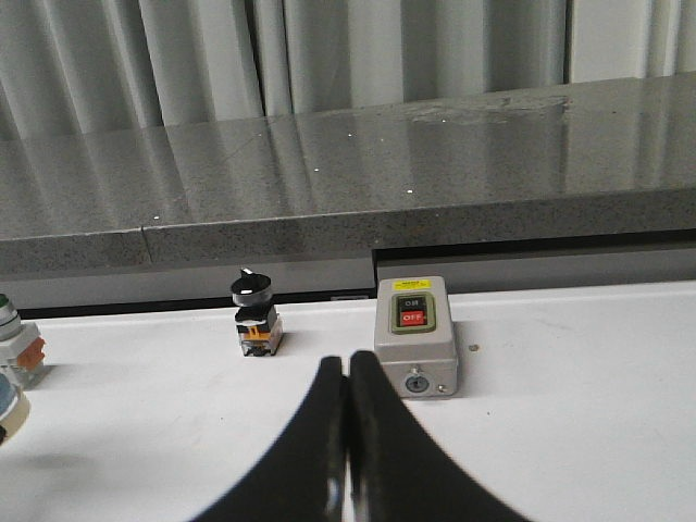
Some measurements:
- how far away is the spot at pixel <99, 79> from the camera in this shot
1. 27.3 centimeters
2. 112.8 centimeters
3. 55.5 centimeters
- 2
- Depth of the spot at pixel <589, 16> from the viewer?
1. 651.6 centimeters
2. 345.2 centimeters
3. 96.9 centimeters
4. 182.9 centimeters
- 3
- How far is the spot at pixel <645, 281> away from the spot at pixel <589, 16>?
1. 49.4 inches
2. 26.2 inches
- 2
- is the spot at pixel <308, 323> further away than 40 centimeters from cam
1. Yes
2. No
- 1
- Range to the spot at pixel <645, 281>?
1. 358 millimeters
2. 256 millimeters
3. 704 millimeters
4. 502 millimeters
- 4
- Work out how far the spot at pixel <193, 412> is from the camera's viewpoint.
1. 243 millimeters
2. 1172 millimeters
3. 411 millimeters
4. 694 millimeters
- 3
